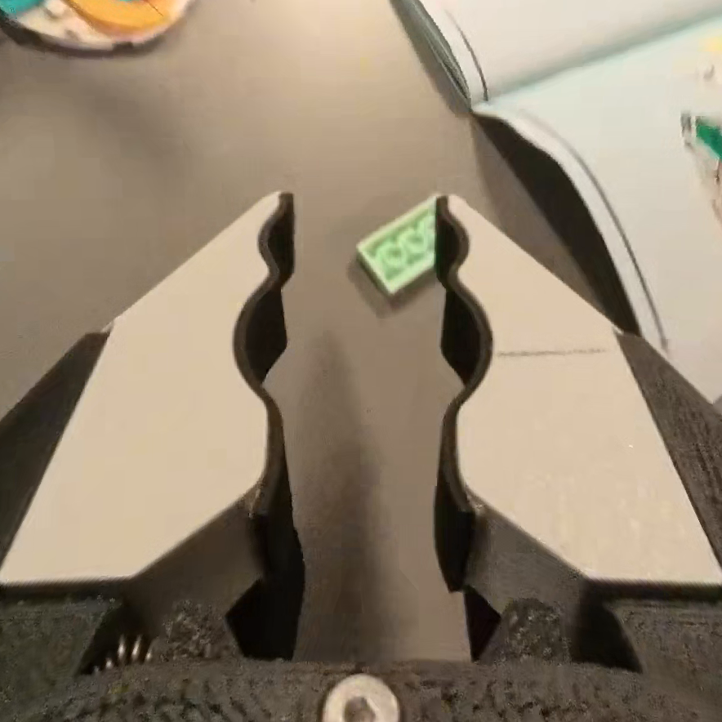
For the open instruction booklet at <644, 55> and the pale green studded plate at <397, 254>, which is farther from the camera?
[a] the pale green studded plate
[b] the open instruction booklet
[b]
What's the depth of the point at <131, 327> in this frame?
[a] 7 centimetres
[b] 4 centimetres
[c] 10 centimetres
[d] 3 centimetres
[c]
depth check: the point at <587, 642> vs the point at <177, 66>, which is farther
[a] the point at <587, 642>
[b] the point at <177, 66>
[b]
